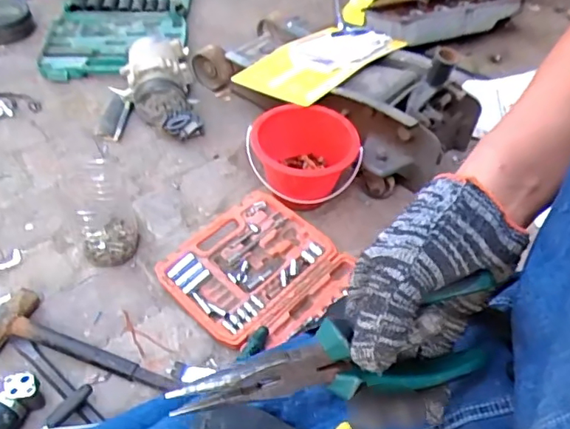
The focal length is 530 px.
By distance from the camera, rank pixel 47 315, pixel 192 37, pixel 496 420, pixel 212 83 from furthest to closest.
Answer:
pixel 192 37 > pixel 212 83 > pixel 47 315 > pixel 496 420

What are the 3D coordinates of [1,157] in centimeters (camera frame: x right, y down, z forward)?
(-51.8, -10.3, 96.8)

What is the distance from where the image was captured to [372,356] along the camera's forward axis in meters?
0.265

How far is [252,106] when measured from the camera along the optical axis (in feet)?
3.611

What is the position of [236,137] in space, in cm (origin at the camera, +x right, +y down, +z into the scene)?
(-9.6, -15.1, 104.7)

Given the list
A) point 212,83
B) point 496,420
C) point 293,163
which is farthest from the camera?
point 212,83

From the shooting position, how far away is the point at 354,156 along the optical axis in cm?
88.5

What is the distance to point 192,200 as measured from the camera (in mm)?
938

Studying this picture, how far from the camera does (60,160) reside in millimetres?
975

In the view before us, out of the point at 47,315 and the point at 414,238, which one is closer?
the point at 414,238

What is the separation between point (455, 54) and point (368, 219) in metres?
0.568

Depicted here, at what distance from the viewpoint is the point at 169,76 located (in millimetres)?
1012

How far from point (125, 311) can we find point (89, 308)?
0.054m

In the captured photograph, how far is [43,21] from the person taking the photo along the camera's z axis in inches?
47.83

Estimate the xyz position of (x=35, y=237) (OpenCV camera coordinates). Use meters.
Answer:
(-0.411, 0.038, 0.871)

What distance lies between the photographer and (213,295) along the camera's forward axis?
31.44 inches

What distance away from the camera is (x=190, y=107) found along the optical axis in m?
1.043

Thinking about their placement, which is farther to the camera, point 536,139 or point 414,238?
point 536,139

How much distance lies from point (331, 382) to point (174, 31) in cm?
110.3

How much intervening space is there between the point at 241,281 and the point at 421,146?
0.399 meters

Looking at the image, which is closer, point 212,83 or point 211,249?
point 211,249

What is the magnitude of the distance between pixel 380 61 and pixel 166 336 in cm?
66.9

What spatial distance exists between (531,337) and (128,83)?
0.935m
